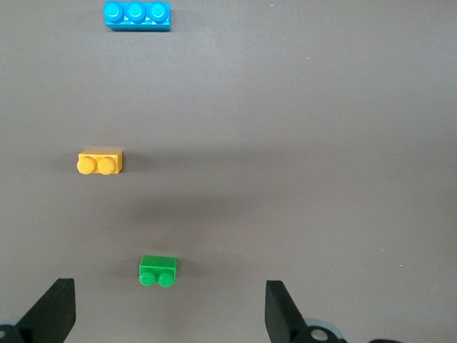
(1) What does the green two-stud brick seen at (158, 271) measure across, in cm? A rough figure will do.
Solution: 7
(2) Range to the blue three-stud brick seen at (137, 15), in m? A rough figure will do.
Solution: 0.46
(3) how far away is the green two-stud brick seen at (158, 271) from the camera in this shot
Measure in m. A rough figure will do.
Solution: 0.56
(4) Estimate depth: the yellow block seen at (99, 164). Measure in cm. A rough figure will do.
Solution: 50
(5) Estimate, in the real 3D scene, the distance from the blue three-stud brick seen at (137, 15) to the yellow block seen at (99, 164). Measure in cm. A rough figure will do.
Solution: 23
